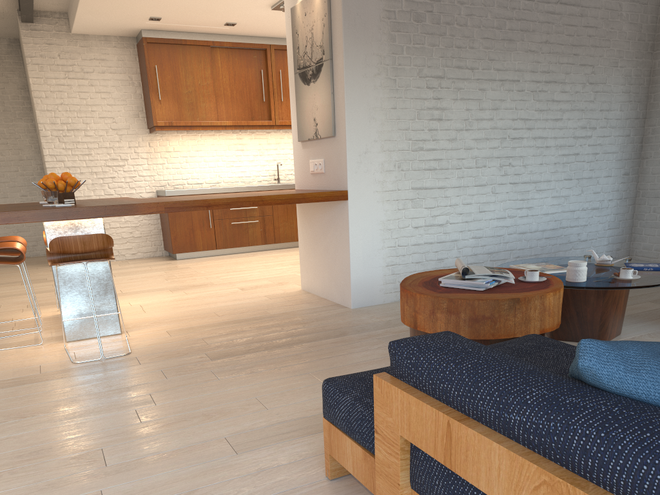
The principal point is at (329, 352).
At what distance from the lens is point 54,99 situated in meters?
7.01

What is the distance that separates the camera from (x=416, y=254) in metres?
4.67

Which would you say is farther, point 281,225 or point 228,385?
point 281,225

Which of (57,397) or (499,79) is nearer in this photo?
(57,397)

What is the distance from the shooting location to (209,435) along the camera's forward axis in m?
2.42

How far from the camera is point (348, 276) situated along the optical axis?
4474 millimetres

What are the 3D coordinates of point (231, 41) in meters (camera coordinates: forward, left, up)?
(7.37, 1.30, 4.07)

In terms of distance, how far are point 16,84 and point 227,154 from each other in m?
3.17

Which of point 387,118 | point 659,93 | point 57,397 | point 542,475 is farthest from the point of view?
point 659,93

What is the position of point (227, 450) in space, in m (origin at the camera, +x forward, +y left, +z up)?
(2.28, 0.42, -0.40)

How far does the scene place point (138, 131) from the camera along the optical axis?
296 inches

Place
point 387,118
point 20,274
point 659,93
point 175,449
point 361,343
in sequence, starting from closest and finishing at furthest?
1. point 175,449
2. point 361,343
3. point 387,118
4. point 659,93
5. point 20,274

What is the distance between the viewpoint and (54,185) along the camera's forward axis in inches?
156

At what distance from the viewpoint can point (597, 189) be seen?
5419 millimetres

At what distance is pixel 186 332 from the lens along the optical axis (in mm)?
4040

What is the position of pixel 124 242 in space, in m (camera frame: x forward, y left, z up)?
(7.80, 2.86, 1.53)

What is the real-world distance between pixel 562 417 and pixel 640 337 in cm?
290

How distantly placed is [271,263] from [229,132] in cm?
240

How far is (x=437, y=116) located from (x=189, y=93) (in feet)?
13.8

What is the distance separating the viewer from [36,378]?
3.24m

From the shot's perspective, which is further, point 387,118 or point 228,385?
point 387,118

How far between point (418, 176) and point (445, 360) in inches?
138

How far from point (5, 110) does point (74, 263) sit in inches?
249
